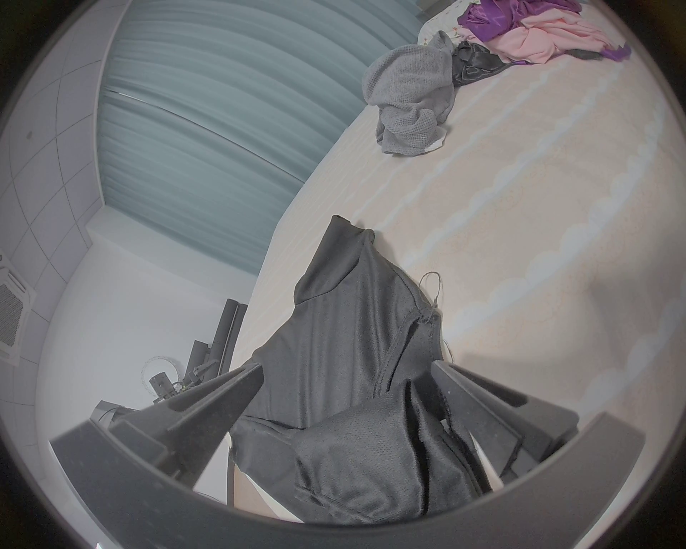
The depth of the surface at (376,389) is 133 mm.
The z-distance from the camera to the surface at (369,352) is 153 mm.
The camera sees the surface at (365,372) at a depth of 146 mm.
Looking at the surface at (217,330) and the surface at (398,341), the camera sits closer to the surface at (398,341).
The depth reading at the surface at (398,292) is 156 mm.
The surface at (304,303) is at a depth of 300 mm.
